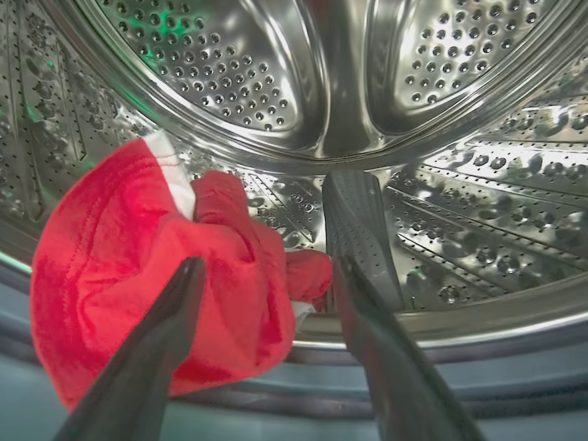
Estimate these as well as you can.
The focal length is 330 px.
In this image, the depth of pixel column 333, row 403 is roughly fourteen centimetres.
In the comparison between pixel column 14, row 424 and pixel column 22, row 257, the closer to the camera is pixel column 14, row 424.
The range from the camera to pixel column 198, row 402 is fourteen centimetres.
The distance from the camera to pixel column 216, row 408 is fourteen centimetres.
